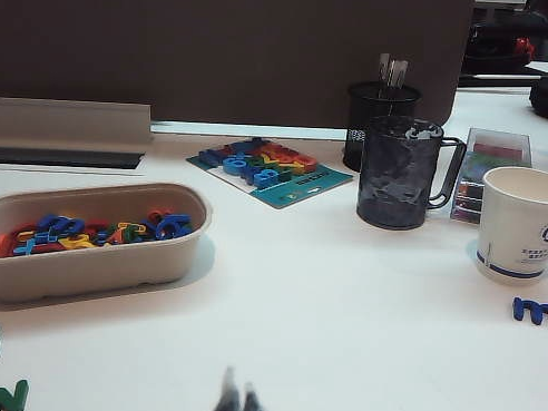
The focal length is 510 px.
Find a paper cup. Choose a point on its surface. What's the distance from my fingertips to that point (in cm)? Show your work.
Where the fingertips would meet: at (239, 400), depth ≈ 9.6 cm
Paper cup: at (529, 204), depth ≈ 39.2 cm
Ahead = object depth - fingertip depth = 39.2 - 9.6 = 29.6 cm
Right of the fingertips ≈ 19.5 cm
Down from the fingertips ≈ -3.6 cm
Total distance = √(ahead² + right² + down²) = √(29.6² + 19.5² + (-3.6)²) = 35.6 cm
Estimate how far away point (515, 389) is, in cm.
33.1
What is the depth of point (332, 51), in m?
0.68
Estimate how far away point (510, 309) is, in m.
0.41
